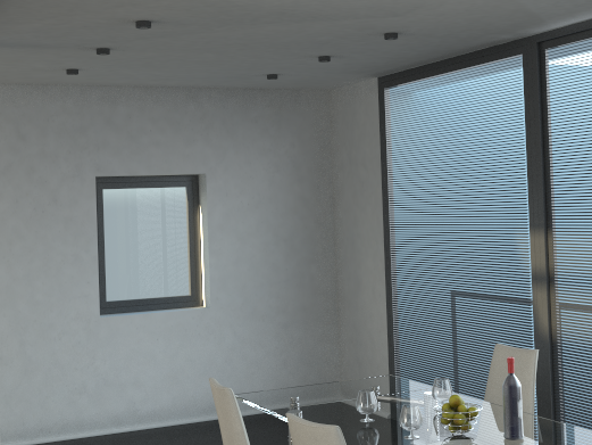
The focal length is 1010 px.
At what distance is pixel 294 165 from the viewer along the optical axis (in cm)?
862

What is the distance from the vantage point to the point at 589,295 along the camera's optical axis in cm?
575

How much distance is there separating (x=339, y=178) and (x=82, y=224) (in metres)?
2.18

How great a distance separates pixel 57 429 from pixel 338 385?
3203mm

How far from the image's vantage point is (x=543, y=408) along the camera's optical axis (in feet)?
20.2

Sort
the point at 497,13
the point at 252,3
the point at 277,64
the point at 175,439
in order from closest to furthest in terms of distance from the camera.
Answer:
the point at 252,3, the point at 497,13, the point at 277,64, the point at 175,439

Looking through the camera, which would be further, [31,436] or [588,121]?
[31,436]

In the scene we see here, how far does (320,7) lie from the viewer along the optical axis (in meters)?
5.03

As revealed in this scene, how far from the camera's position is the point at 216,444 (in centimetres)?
744

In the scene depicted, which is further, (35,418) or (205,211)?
(205,211)

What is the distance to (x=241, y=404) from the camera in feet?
27.6

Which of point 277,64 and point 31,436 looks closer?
point 277,64

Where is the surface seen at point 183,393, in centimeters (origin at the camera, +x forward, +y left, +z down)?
(823, 90, 137)

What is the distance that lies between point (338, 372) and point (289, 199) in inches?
61.4

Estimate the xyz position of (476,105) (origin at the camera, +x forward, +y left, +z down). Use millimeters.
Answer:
(6690, -1213, -786)

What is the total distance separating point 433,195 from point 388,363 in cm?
151

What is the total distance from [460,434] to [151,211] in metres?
4.66

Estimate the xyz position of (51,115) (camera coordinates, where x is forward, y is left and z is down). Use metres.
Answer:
(7.81, 1.87, -0.82)

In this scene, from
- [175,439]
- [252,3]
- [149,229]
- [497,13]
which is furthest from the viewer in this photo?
[149,229]

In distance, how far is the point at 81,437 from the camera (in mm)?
7878

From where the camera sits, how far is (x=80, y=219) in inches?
311

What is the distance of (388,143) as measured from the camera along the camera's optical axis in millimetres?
7810

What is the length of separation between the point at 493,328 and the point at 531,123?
1.40 meters
